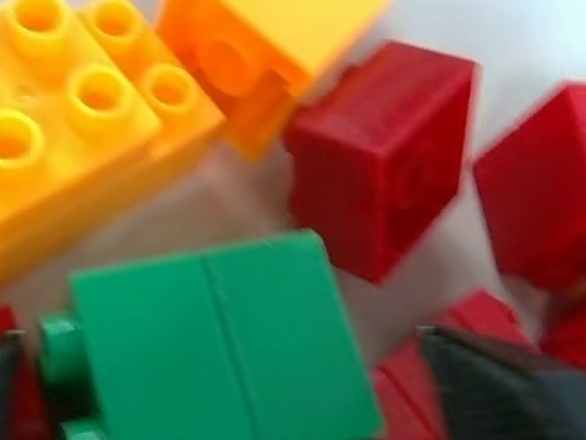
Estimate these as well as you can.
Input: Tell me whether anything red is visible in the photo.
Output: Yes, there are several red pieces in view.
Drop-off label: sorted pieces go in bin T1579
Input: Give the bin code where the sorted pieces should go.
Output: Bin T1579
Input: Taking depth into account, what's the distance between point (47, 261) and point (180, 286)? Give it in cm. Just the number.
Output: 3.4
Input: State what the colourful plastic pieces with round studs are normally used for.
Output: They are normally used for snapping together to build toy models.
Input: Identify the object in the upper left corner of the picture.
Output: It is a yellow-orange toy building brick, which looks joined to another one.
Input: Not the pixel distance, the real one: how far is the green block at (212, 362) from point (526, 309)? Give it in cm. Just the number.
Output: 8.3
